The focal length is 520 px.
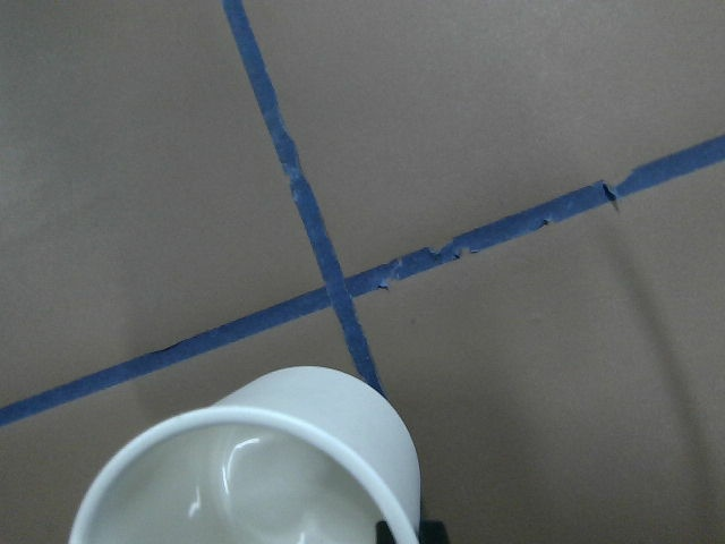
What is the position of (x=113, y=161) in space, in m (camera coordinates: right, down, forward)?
(-0.130, -0.057, 0.273)

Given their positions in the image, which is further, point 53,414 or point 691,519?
point 53,414

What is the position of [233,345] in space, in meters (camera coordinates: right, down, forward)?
(-0.064, 0.037, 0.257)

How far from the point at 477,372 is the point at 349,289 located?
69mm

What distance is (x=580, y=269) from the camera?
0.732 feet

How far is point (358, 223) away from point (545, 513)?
151 mm

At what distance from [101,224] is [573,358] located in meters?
0.241

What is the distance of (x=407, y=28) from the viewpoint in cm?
24.0

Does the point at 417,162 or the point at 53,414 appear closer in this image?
the point at 417,162

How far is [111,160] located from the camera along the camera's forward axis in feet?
0.896

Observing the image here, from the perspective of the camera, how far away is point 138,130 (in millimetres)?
270

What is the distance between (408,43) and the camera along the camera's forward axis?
24.0cm

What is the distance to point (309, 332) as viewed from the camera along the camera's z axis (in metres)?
0.249

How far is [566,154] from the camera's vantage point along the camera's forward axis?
0.737 ft

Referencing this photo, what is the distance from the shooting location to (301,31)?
25.1cm

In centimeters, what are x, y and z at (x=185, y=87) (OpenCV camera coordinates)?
(-9.0, -9.2, 26.4)

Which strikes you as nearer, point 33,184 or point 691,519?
point 691,519

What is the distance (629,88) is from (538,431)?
150 millimetres

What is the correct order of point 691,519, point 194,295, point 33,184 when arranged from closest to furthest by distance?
1. point 691,519
2. point 194,295
3. point 33,184

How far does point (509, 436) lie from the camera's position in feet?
0.751

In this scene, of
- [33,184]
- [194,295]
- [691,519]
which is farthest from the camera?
[33,184]

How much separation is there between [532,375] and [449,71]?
0.140m

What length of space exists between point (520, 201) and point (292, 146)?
109 mm
